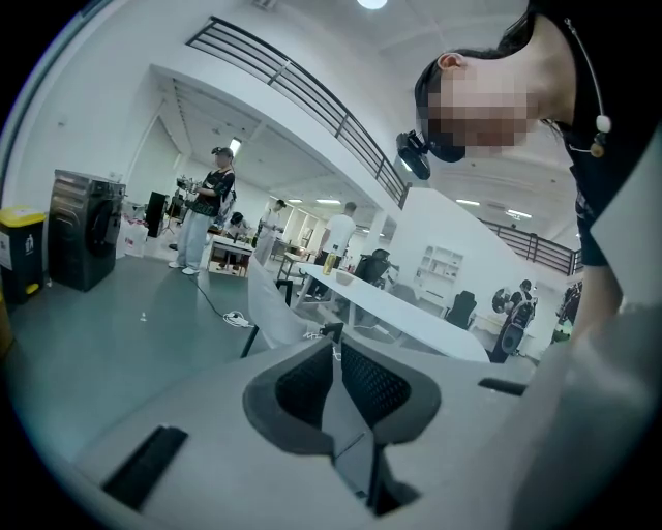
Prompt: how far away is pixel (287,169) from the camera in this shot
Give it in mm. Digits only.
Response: 3579

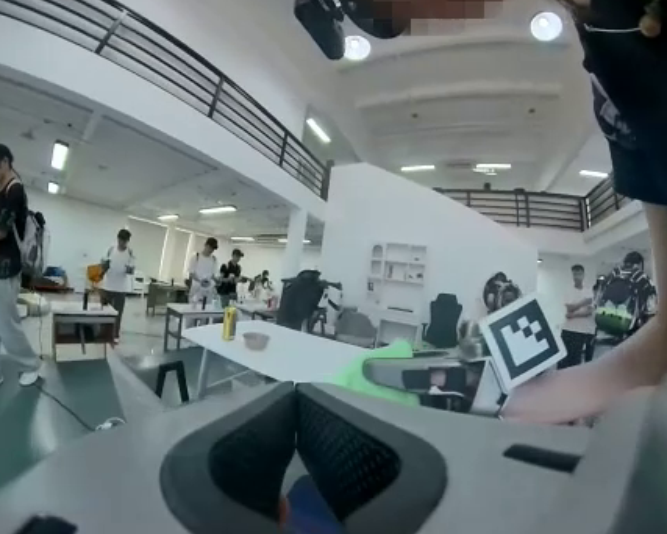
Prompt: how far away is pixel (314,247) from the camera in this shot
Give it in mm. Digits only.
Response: 6108

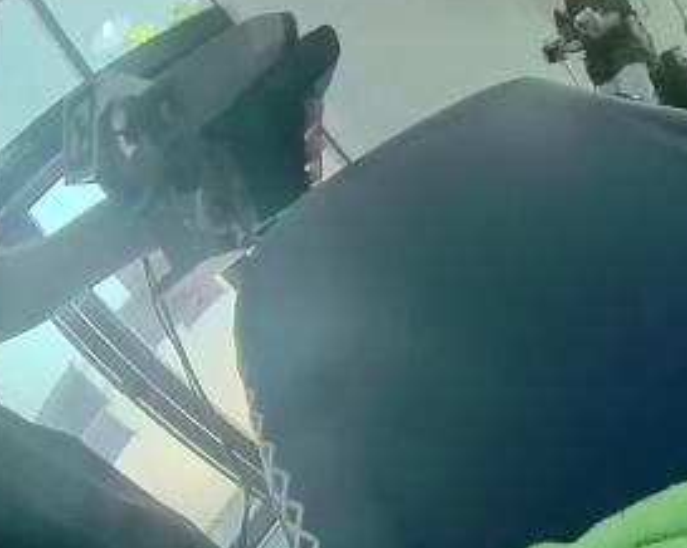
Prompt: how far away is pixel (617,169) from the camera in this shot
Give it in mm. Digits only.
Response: 217

